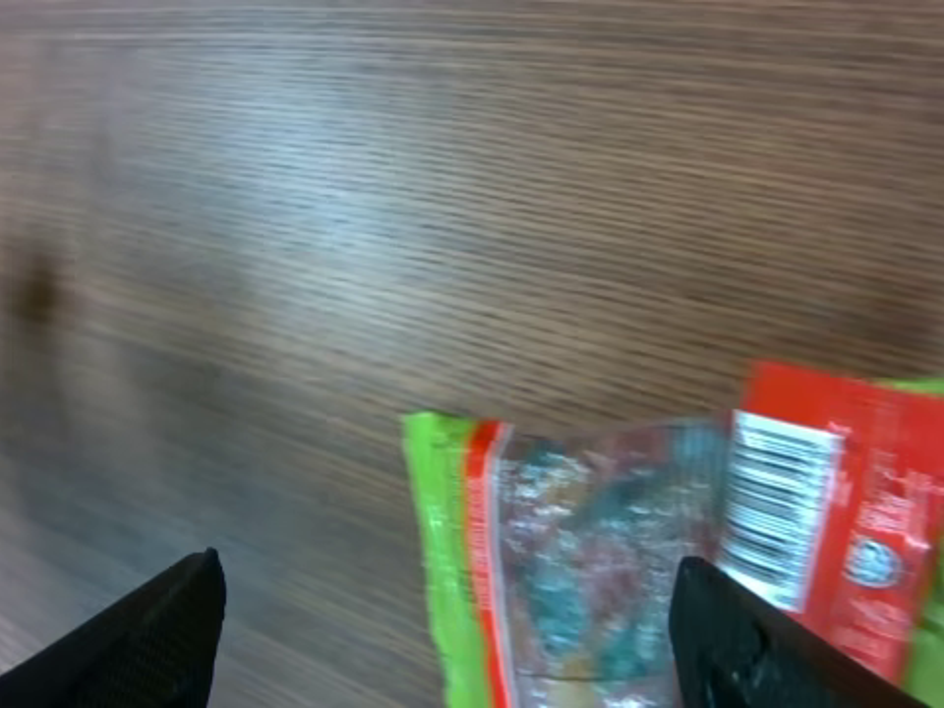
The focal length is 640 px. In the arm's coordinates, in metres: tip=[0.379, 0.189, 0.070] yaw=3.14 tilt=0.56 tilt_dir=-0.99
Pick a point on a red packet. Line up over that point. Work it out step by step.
Red packet: at (852, 449)
Where the gripper would land: (527, 510)
Gap right in the picture ≈ 0.061 m
Gap up in the picture ≈ 0.018 m
Picture right, in the arm's axes = (cos(yaw), sin(yaw)) = (cos(3.14), sin(3.14)) = (-1.000, 0.002)
Picture up, in the arm's axes = (-sin(yaw), cos(yaw)) = (-0.002, -1.000)
Move = gap right × picture right + gap up × picture up = 0.061 × (-1.000, 0.002) + 0.018 × (-0.002, -1.000) = (-0.061, -0.018) m
Target = tip + move = (0.379, 0.189) + (-0.061, -0.018) = (0.318, 0.171) m
Distance to move = √((-0.061)² + (-0.018)²) = 0.064 m
Lined up before the move (within 0.02 m)? 0.064 ≥ 0.02, so no
